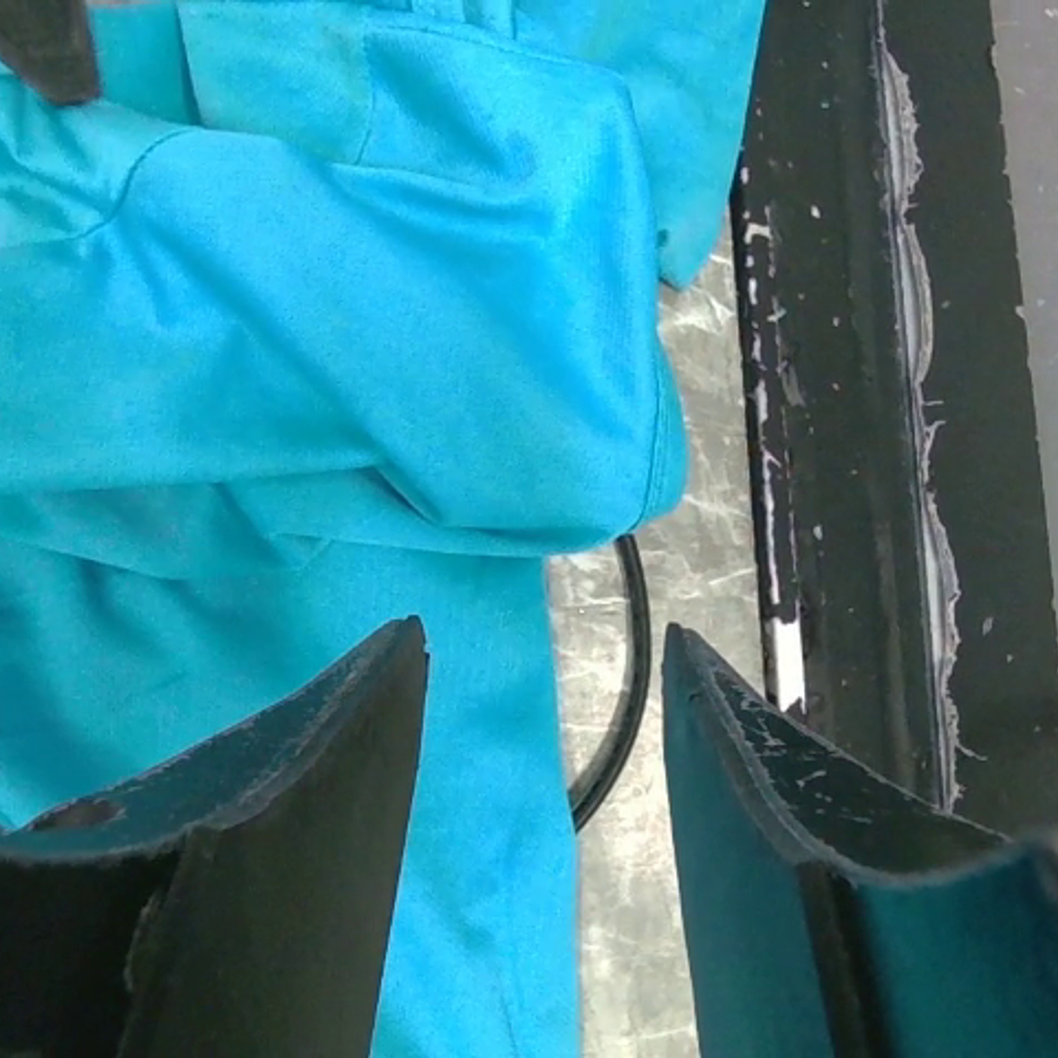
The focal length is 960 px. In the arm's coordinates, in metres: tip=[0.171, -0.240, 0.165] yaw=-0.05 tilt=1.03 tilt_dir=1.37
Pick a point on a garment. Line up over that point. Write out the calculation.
Garment: at (73, 461)
Going straight down, the gripper lands at: (439, 647)
Gap right in the picture ≈ -0.096 m
Gap up in the picture ≈ 0.044 m
Picture right, in the arm's axes = (cos(yaw), sin(yaw)) = (cos(-0.05), sin(-0.05)) = (0.999, -0.050)
Picture up, in the arm's axes = (-sin(yaw), cos(yaw)) = (0.050, 0.999)
Move = gap right × picture right + gap up × picture up = -0.096 × (0.999, -0.050) + 0.044 × (0.050, 0.999) = (-0.094, 0.049) m
New position = tip + move = (0.171, -0.240) + (-0.094, 0.049) = (0.077, -0.191) m
Distance to move = √((-0.094)² + 0.049²) = 0.106 m
Lined up before moving (within 0.02 m)? 0.106 ≥ 0.02, so no
